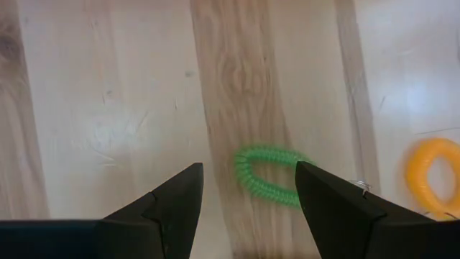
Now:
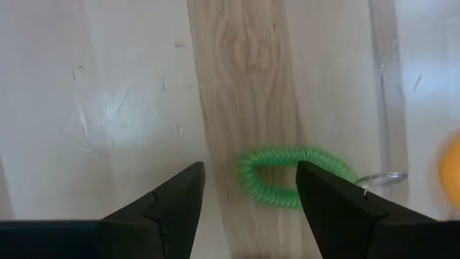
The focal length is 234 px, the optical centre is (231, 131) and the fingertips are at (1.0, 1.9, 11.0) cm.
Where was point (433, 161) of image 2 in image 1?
[399, 165]
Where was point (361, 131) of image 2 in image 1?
[337, 141]
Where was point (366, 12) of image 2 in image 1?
[338, 49]
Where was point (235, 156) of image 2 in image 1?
[233, 159]
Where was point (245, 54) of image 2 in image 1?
[241, 81]
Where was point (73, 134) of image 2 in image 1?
[99, 146]
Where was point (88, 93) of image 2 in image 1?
[113, 113]
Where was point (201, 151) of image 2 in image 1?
[206, 157]
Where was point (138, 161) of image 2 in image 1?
[153, 167]
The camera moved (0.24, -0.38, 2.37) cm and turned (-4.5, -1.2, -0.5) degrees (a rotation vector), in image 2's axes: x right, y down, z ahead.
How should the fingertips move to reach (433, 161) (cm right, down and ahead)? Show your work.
Same point in image 1: (399, 165)
Lens distortion: small
Corrected for the turn = (399, 165) rotated by (4.5, 1.2, 0.5) degrees = (405, 148)
Disparity in x = 405 - 433 = -28 px
Pixels from centre = 405 - 231 = 174 px
Depth = (focal length * move right - pixels from centre * move ahead) / disparity = (234 * 0.24 - 174 * 2.37) / (-28) = (56.16 - 412.38) / (-28) = -356.22 / (-28) = 12.7 cm
Right of the camera ≈ 11.2 cm
Down from the camera ≈ 1.6 cm
Offset = (right, down, depth) - fingertips = (11.2, 1.6, 12.7) - (1.0, 1.9, 11.0) = (10.2, -0.3, 1.7) cm
Is that point where the fingertips would close? no
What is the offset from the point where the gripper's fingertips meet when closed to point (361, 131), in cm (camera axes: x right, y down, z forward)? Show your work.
Same point in image 1: (337, 141)
Lens distortion: small
Corrected for the turn = (337, 141) rotated by (4.5, 1.2, 0.5) degrees = (343, 124)
Disparity in x = 343 - 361 = -18 px
Pixels from centre = 343 - 231 = 112 px
Depth = (focal length * move right - pixels from centre * move ahead) / disparity = (234 * 0.24 - 112 * 2.37) / (-18) = (56.16 - 265.44) / (-18) = -209.28 / (-18) = 11.6 cm
Right of the camera = (x - centre x) * depth / focal length = (361 - 231) * 11.6 / 234 = 6.4 cm
Down from the camera = (y - centre y) * depth / focal length = (131 - 131) * 11.6 / 234 = 0.0 cm
Offset = (right, down, depth) - fingertips = (6.4, 0.0, 11.6) - (1.0, 1.9, 11.0) = (5.4, -1.9, 0.6) cm
Is that point where the fingertips would close? no
